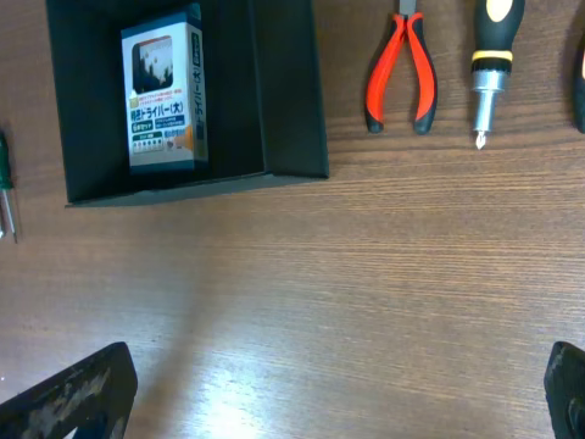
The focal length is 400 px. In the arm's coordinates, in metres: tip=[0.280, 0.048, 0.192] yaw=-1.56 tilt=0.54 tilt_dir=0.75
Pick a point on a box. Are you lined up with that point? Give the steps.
Box: at (162, 42)
Going straight down, the gripper lands at: (451, 257)
Gap right in the picture ≈ -0.243 m
Gap up in the picture ≈ 0.178 m
Picture right, in the arm's axes = (cos(yaw), sin(yaw)) = (cos(-1.56), sin(-1.56)) = (0.011, -1.000)
Picture up, in the arm's axes = (-sin(yaw), cos(yaw)) = (1.000, 0.011)
Move = gap right · picture right + gap up · picture up = -0.243 · (0.011, -1.000) + 0.178 · (1.000, 0.011) = (0.175, 0.245) m
New position = tip + move = (0.280, 0.048) + (0.175, 0.245) = (0.455, 0.293) m
Length of the move = √(0.175² + 0.245²) = 0.301 m
Lined up (within 0.02 m)? 0.301 ≥ 0.02, so no
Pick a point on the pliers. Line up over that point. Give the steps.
Pliers: at (406, 20)
Going straight down, the gripper lands at: (451, 257)
Gap right in the picture ≈ -0.032 m
Gap up in the picture ≈ 0.167 m
Picture right, in the arm's axes = (cos(yaw), sin(yaw)) = (cos(-1.56), sin(-1.56)) = (0.011, -1.000)
Picture up, in the arm's axes = (-sin(yaw), cos(yaw)) = (1.000, 0.011)
Move = gap right · picture right + gap up · picture up = -0.032 · (0.011, -1.000) + 0.167 · (1.000, 0.011) = (0.167, 0.034) m
New position = tip + move = (0.280, 0.048) + (0.167, 0.034) = (0.447, 0.082) m
Length of the move = √(0.167² + 0.034²) = 0.170 m
Lined up before moving (within 0.02 m)? 0.170 ≥ 0.02, so no
